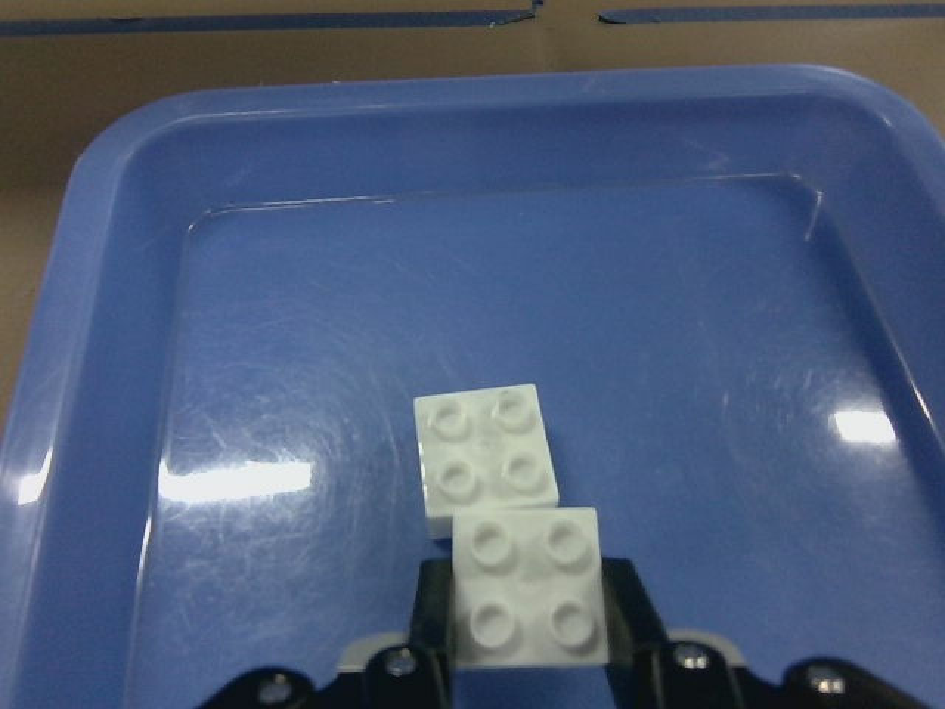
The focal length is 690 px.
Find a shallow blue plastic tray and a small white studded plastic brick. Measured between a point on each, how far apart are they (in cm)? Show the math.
Shallow blue plastic tray: at (89, 370), depth ≈ 17.2 cm
Small white studded plastic brick: at (527, 582), depth ≈ 14.8 cm
Offset in the image plane ≈ 11.8 cm
Depth offset = 17.2 - 14.8 = 2.4 cm
Distance = √(offset in the image plane² + depth offset²) = √(11.8² + 2.4²) = 12.0 cm
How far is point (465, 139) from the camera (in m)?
0.227
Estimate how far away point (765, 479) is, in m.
0.189
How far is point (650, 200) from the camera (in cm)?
24.1
